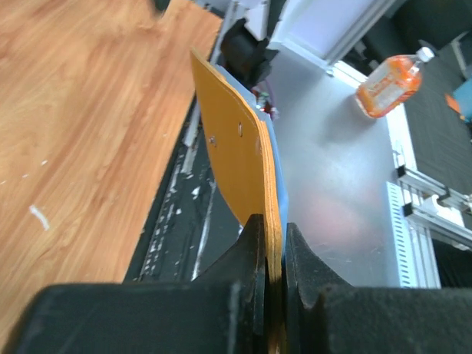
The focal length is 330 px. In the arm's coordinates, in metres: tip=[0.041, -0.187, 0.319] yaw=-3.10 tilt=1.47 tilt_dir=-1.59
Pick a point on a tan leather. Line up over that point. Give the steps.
Tan leather: at (239, 144)
Going straight down, the gripper lands at: (137, 317)
Offset right in the image ≈ -0.025 m, ignoring height (the point only appears right of the landing spot because of the viewpoint)
Offset up in the image ≈ 0.023 m
Image right, in the arm's axes = (cos(yaw), sin(yaw)) = (cos(-3.10), sin(-3.10)) = (-0.999, -0.042)
Image up, in the arm's axes = (-sin(yaw), cos(yaw)) = (0.042, -0.999)
Move = offset right × image right + offset up × image up = -0.025 × (-0.999, -0.042) + 0.023 × (0.042, -0.999) = (0.026, -0.022) m
New position = tip + move = (0.041, -0.187) + (0.026, -0.022) = (0.067, -0.209) m
Distance to move = √(0.026² + (-0.022)²) = 0.034 m
Lined up already (within 0.02 m)? 0.034 ≥ 0.02, so no
